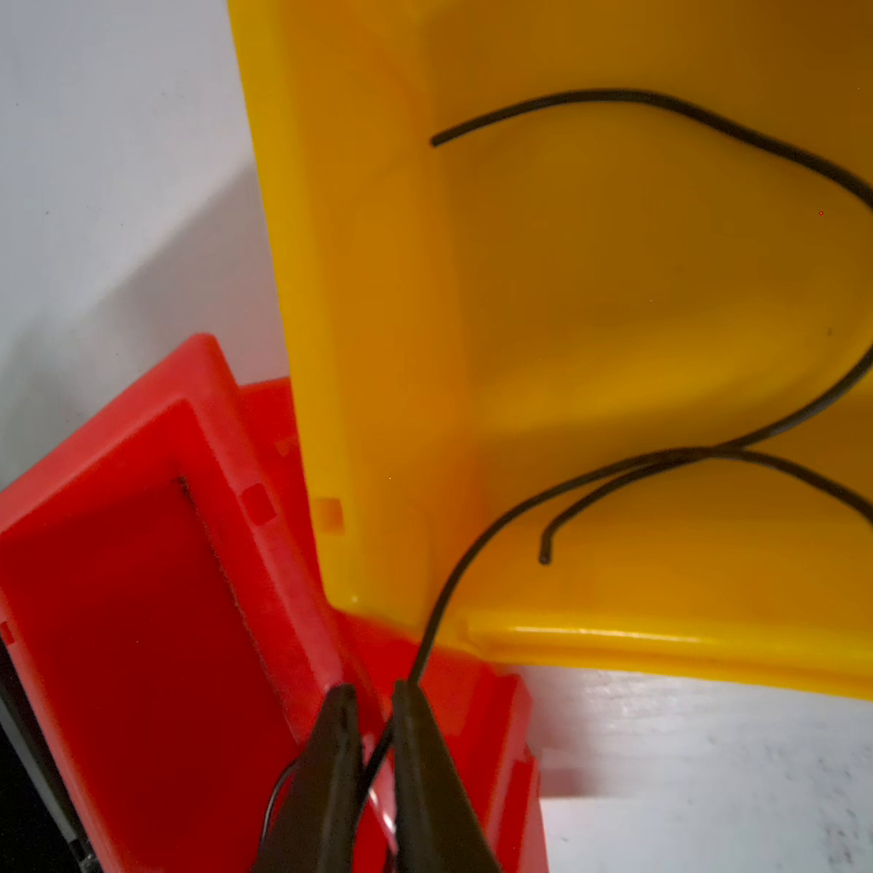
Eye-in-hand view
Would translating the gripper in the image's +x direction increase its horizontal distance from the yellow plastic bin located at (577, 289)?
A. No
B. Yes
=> A
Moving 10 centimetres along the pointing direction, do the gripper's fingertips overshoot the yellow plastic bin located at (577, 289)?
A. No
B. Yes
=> B
